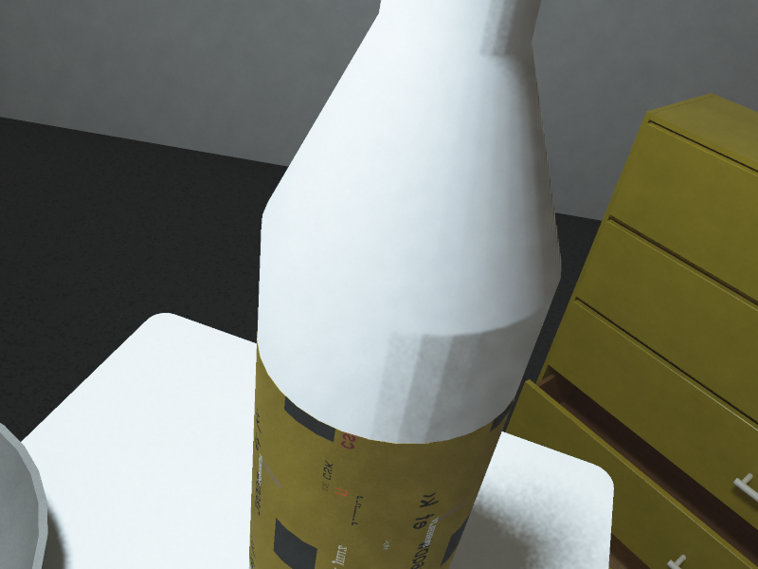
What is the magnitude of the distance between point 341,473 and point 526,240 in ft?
0.250

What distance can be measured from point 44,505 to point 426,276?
0.646ft

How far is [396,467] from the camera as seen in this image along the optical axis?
0.165m

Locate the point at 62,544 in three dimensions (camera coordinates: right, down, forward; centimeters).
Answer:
(-13.5, 11.1, 28.1)

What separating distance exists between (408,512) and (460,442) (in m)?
0.028

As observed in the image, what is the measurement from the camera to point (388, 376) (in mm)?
146

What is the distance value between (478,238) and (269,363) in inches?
2.60

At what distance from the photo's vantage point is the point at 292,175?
0.151 meters

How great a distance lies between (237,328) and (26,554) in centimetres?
149.2

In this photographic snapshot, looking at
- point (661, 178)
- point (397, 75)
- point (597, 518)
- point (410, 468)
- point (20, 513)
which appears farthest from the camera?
point (661, 178)

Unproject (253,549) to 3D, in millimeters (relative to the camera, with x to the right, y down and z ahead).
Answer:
(-44, 92, 230)

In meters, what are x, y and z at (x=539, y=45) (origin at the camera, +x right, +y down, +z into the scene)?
(0.510, -0.757, 2.095)

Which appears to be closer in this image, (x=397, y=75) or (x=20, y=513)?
(x=397, y=75)

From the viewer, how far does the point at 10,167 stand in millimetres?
2172

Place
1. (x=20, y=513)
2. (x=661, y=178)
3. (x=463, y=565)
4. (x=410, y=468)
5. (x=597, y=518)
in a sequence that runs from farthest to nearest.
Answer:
(x=661, y=178) → (x=597, y=518) → (x=463, y=565) → (x=20, y=513) → (x=410, y=468)

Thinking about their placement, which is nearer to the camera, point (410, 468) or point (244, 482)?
point (410, 468)

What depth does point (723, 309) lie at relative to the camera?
3.132 ft

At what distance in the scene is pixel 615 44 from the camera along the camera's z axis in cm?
206.9

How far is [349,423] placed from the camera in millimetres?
157

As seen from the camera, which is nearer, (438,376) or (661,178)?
(438,376)

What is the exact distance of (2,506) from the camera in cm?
26.5

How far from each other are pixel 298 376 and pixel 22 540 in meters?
0.166

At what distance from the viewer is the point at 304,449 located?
17.1 centimetres
